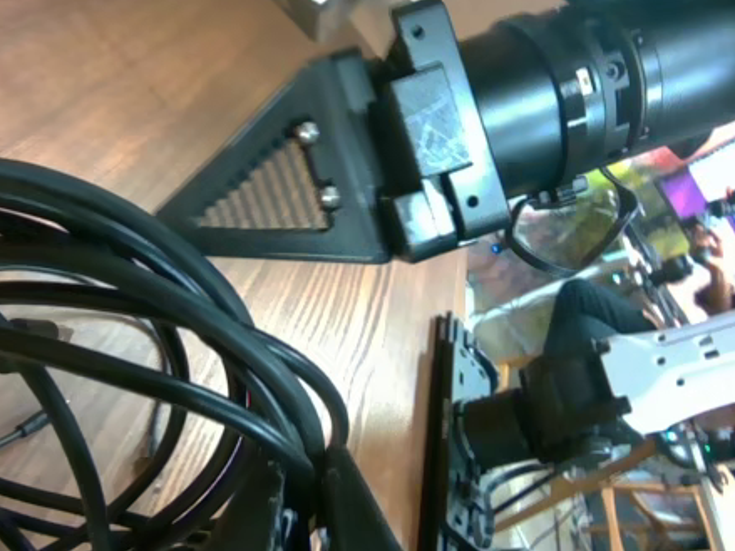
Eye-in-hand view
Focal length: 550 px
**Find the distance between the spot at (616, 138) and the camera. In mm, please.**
176 millimetres

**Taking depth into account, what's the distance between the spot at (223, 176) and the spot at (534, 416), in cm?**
36.2 centimetres

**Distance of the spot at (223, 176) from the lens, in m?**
0.165 metres

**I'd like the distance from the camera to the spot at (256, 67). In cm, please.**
52.7 centimetres

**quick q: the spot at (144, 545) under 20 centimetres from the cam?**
yes

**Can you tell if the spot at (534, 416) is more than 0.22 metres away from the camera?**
yes

